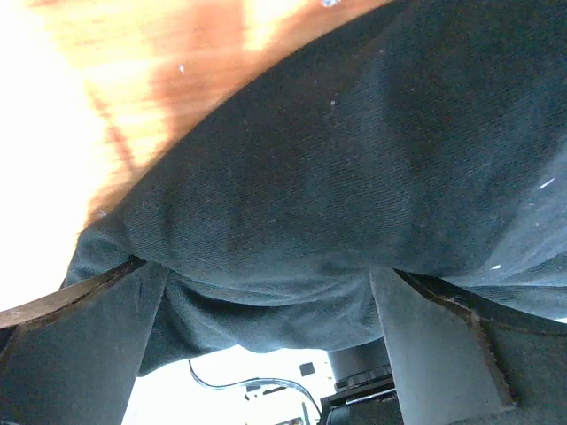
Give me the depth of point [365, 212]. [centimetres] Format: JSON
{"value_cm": 9.4}
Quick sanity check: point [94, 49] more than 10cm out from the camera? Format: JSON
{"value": false}
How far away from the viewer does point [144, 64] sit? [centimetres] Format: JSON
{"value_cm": 7.9}
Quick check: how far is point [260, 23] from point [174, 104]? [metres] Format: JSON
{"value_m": 0.031}
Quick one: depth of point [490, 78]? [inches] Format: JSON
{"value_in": 3.2}
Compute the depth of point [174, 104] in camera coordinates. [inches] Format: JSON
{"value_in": 3.6}
